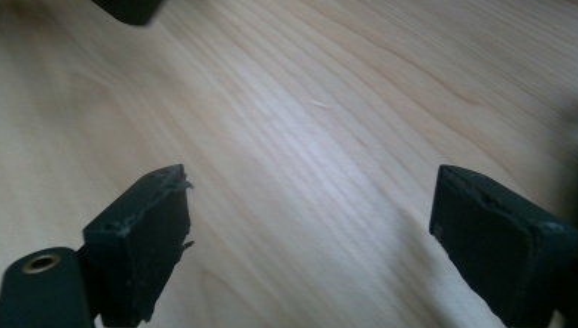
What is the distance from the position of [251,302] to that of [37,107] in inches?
5.80

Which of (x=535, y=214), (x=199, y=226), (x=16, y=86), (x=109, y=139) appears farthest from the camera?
(x=16, y=86)

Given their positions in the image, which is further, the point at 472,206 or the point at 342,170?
the point at 342,170

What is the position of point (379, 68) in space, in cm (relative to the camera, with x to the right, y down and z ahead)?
(4.2, -4.4, 14.9)

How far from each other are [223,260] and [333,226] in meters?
0.043

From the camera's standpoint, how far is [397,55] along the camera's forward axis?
5.93 inches

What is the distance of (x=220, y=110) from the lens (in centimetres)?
14.8

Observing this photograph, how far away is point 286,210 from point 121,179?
0.074m

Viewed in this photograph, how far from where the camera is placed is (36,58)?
0.176 meters

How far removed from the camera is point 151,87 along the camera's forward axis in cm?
15.8

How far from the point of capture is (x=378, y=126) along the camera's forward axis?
0.136m

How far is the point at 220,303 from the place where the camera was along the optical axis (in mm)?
113

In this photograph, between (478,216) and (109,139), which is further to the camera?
(109,139)

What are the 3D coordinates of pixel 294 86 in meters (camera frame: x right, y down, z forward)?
(0.002, -0.036, 0.149)

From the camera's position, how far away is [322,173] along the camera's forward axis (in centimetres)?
13.0

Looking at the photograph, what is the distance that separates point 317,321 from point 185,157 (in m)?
0.085

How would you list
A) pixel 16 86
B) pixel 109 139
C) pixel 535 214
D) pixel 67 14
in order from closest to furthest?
pixel 535 214 < pixel 109 139 < pixel 16 86 < pixel 67 14

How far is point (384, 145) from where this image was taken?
132 millimetres

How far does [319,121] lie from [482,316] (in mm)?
91

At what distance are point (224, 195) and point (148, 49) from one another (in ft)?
0.318

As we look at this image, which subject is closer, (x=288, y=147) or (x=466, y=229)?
(x=466, y=229)

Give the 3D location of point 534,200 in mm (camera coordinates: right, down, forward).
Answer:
(89, 13, 117)

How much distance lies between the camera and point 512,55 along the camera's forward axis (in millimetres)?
144
